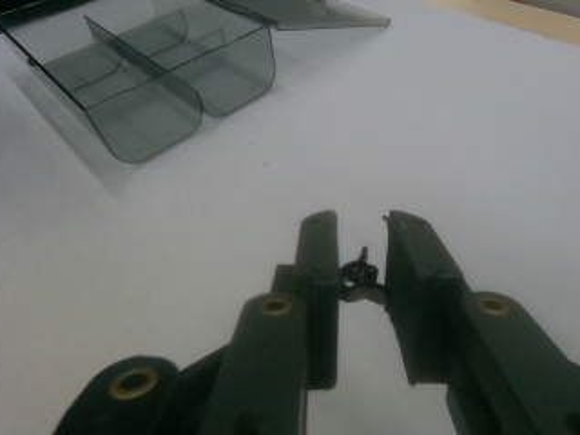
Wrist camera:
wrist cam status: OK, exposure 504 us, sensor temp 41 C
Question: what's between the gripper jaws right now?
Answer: A small black part

Question: From where the camera sits, does the white table at (x=533, y=154) lie nearer than the spot at (x=573, y=274)? (Y/N)
Answer: N

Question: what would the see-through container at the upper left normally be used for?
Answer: It's normally used for storing and sorting small items in separate compartments.

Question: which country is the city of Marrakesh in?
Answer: Morocco

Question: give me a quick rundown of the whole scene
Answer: A dark two-jaw gripper reaches in from the bottom over a plain white surface, with a small black item between its jaws. A see-through grey plastic box with divided compartments sits at the upper left, and a strip of light wood-coloured surface shows at the top right.

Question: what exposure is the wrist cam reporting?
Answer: The wrist cam reports an exposure of 504 us.

